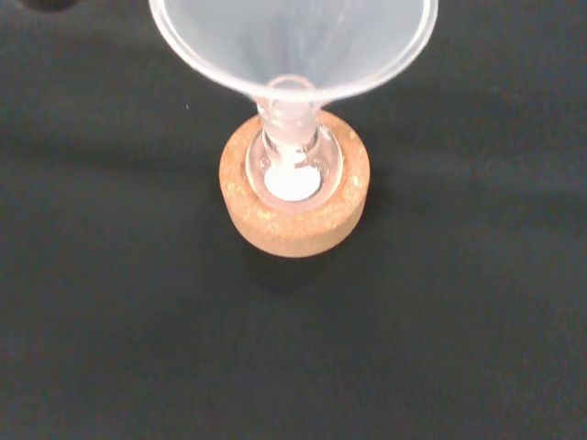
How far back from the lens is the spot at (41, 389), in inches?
11.0 inches.
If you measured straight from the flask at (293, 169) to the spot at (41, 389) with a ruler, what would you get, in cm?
I'd say 16.5 centimeters.
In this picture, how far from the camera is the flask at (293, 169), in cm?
It's roughly 28.4 centimeters from the lens.
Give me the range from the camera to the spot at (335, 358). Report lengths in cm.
The spot at (335, 358) sits about 28.1 centimeters away.
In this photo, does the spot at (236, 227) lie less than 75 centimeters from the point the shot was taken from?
yes
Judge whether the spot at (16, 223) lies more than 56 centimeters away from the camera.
no
